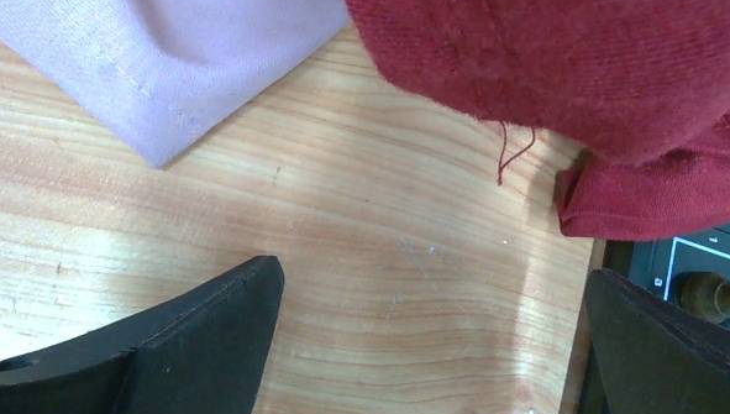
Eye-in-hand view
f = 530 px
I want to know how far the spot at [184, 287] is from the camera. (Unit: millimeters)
153

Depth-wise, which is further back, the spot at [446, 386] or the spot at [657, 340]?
spot at [446, 386]

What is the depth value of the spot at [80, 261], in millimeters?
149

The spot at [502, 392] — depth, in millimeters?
166

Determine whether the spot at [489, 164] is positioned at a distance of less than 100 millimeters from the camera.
no

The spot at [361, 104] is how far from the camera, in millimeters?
167

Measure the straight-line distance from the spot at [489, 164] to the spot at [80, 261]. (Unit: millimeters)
121

